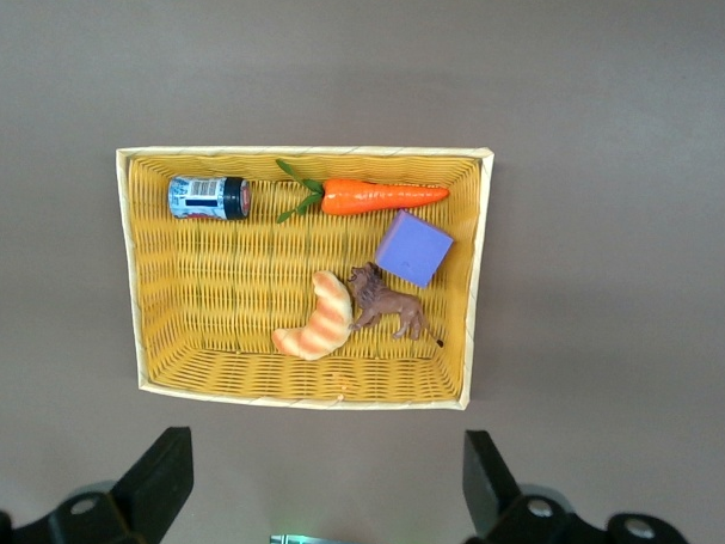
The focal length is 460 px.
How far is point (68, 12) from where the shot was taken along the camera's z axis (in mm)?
507

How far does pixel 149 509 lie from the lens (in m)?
0.120

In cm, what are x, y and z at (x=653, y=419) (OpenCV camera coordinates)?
(37.7, 19.0, 59.2)

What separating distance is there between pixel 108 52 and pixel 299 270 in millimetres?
326

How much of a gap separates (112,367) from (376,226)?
39.3 centimetres

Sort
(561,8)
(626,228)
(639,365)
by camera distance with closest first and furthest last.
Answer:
(561,8)
(626,228)
(639,365)

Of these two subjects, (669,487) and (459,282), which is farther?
(669,487)

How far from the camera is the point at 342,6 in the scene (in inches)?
19.51

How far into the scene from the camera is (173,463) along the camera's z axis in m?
0.135

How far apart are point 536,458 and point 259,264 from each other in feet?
1.454

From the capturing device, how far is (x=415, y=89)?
20.14 inches

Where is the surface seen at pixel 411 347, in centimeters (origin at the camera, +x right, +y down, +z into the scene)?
(6.1, 9.3, 57.2)

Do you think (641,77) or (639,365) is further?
(639,365)

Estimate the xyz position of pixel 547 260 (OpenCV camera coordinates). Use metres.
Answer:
(0.221, -0.014, 0.550)

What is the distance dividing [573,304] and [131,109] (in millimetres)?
571

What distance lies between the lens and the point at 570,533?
0.098 m

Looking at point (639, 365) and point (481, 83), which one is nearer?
point (481, 83)

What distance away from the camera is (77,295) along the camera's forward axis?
583mm

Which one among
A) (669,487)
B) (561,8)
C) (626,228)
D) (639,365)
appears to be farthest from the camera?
(669,487)

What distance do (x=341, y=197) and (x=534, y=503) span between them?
428 millimetres

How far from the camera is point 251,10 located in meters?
0.499

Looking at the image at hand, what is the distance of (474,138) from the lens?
522mm

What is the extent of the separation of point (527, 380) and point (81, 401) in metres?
0.589
